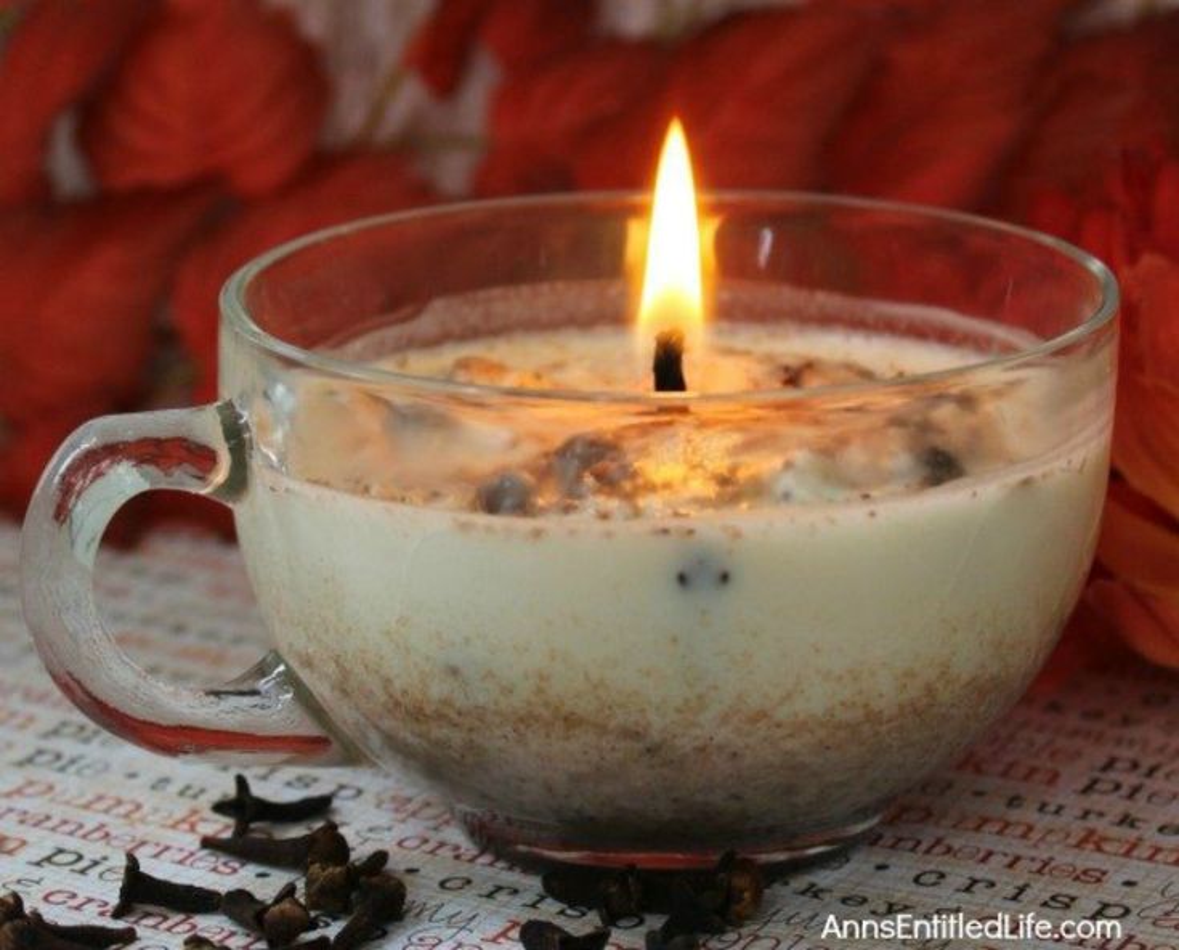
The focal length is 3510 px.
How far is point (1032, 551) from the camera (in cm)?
36.4
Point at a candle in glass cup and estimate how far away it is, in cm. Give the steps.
Position in the image: (676, 557)
Opposite edges: (252, 570), (1093, 538)
Apparent span = sqrt((1093 - 252)**2 + (570 - 538)**2) = 842 px
True span ~ 8.5 cm
Depth = focal length * true span / apparent span = 3510 * 8.5 / 842 = 35.4 cm
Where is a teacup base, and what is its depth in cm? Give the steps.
Position in the image: (644, 854)
Opposite edges: (464, 828), (871, 828)
Apparent span = 871 - 464 = 407 px
True span ~ 4.4 cm
Depth = focal length * true span / apparent span = 3510 * 4.4 / 407 = 37.9 cm
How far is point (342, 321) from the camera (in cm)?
41.4
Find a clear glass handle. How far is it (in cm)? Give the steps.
Position in the image: (79, 623)
Opposite edges: (85, 424), (220, 758)
Apparent span = sqrt((220 - 85)**2 + (758 - 424)**2) = 360 px
True span ~ 3.9 cm
Depth = focal length * true span / apparent span = 3510 * 3.9 / 360 = 38.0 cm
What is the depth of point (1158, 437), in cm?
41.1
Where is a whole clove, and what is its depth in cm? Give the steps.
Position in the image: (287, 848)
Opposite edges: (201, 846), (348, 849)
Apparent span = sqrt((348 - 201)**2 + (849 - 846)**2) = 147 px
True span ~ 1.6 cm
Depth = focal length * true span / apparent span = 3510 * 1.6 / 147 = 38.2 cm
